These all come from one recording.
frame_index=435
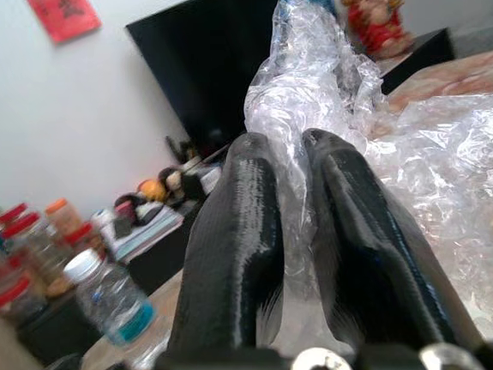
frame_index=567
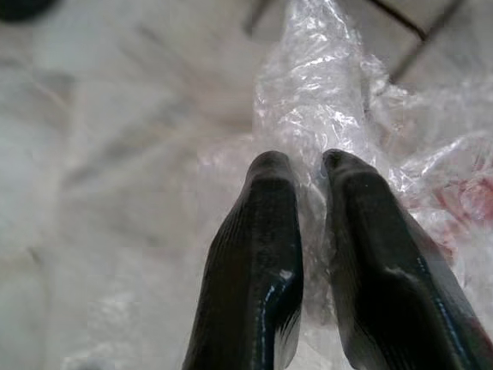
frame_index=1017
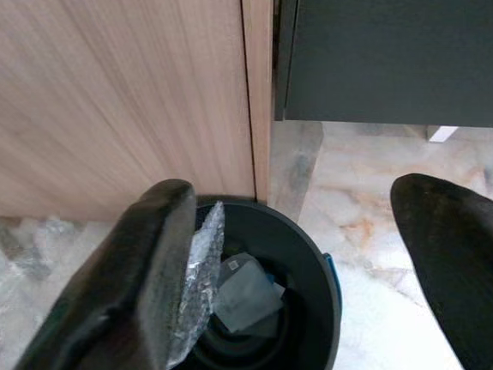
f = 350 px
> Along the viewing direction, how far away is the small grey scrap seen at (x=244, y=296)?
That's 674 millimeters.
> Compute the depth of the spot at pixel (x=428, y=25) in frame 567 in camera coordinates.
Maybe 917 millimeters.
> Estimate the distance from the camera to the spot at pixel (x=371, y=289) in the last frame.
The camera is 689 millimeters from the spot at pixel (x=371, y=289) in the last frame.
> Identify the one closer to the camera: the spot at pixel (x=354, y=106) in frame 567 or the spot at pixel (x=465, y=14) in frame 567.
That would be the spot at pixel (x=354, y=106) in frame 567.
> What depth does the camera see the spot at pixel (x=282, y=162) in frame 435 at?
I'd say 85 millimeters.
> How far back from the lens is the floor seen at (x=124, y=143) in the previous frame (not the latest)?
That's 863 millimeters.
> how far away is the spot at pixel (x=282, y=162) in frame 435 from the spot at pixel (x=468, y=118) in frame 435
67 millimeters
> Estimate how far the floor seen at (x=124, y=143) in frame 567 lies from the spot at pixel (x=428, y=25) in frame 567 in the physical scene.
roughly 870 millimeters
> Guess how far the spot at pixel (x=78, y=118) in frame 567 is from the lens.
Close to 886 millimeters.
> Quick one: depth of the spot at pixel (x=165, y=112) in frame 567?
879 millimeters or so.
